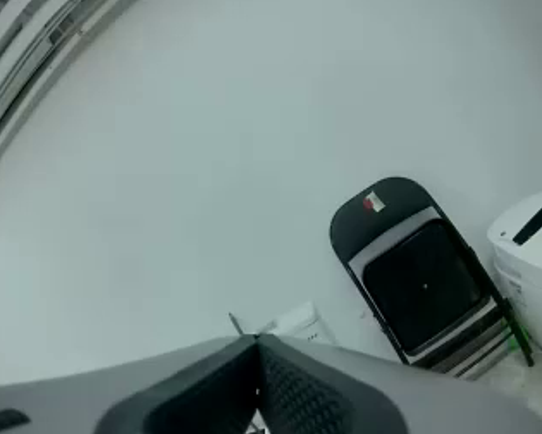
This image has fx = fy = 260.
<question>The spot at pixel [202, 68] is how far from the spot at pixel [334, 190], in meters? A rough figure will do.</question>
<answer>0.86 meters</answer>
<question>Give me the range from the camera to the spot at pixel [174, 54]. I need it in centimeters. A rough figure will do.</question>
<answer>115 centimeters</answer>
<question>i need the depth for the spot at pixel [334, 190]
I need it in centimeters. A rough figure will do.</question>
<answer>111 centimeters</answer>
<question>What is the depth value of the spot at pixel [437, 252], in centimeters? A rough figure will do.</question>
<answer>94 centimeters</answer>
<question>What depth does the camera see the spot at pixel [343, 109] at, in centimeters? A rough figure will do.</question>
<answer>108 centimeters</answer>
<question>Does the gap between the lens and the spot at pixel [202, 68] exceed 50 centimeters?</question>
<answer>yep</answer>
